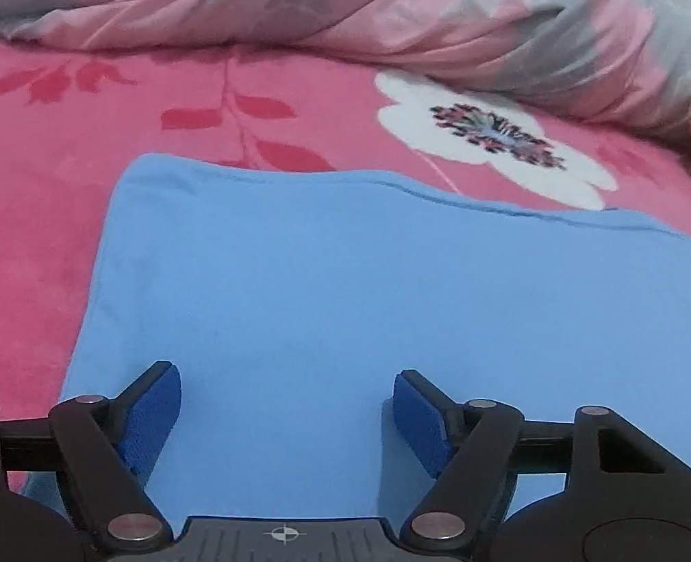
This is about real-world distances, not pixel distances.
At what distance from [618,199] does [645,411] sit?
27.8 cm

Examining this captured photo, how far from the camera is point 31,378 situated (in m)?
0.14

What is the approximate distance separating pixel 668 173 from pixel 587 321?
1.526ft

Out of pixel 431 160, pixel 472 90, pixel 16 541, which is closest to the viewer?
pixel 16 541

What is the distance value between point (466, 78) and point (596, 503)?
52.3cm

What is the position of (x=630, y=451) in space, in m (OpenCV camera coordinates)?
(0.056, 0.033, 0.085)

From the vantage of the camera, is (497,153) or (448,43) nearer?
(497,153)

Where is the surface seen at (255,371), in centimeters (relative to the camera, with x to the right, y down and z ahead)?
(-2.9, 3.0, 16.5)

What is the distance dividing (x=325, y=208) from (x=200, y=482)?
6.41 inches

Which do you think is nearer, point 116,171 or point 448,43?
point 116,171

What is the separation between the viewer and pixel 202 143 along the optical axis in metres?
0.30

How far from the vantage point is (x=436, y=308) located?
0.22 m

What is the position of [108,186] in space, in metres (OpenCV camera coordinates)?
(-0.117, -0.047, 0.233)

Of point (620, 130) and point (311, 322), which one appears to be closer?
point (311, 322)

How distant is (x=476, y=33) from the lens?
0.48 meters

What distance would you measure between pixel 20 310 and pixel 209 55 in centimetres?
35.9

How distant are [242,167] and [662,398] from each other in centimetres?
25.7

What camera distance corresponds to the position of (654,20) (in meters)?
0.57

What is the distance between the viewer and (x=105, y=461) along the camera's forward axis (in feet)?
0.25

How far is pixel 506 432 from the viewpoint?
9.7cm

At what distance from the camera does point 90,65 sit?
0.37 m

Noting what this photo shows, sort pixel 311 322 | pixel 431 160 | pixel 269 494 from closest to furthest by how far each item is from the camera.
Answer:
pixel 269 494 < pixel 311 322 < pixel 431 160

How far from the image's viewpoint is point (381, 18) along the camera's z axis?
0.48 metres
